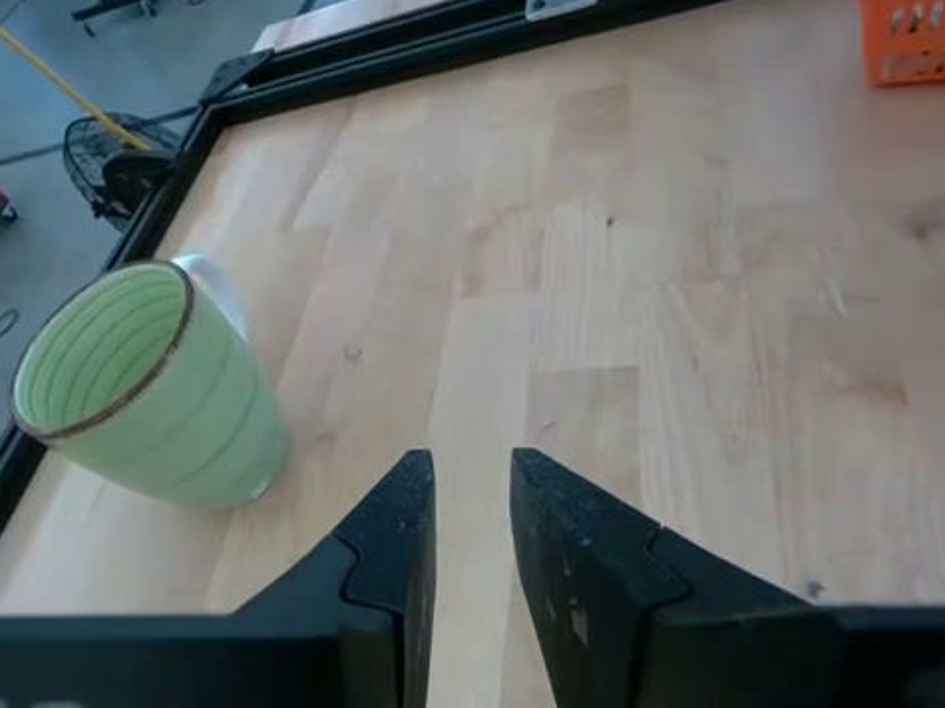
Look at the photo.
What's the left/right, up/down, in/out move that gets the jaws onto the orange bin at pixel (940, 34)?
right by 23.1 centimeters, up by 9.4 centimeters, forward by 22.6 centimeters
Estimate depth: the green mug.
23.1 centimeters
Operator question: is the green mug on the right of the gripper? Answer yes or no.
no
